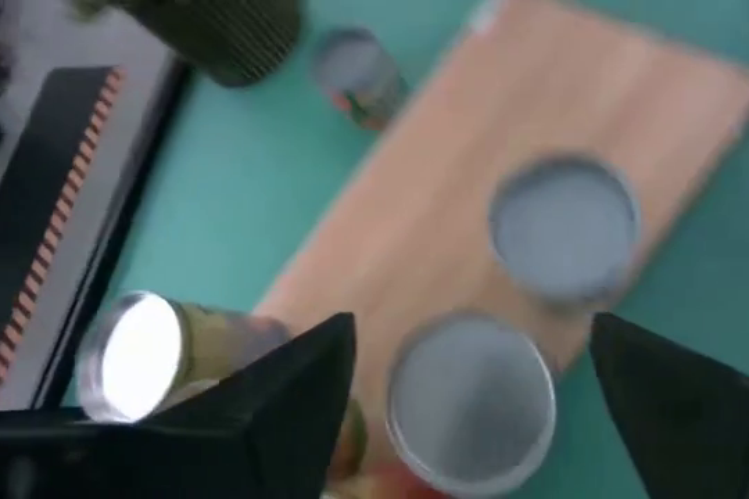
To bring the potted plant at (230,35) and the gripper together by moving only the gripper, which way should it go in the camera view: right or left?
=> Left
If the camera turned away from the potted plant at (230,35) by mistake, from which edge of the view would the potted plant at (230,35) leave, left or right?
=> Left
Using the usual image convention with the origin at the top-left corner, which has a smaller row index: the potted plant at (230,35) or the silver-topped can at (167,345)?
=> The potted plant
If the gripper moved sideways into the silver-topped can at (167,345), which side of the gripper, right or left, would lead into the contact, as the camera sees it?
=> Left
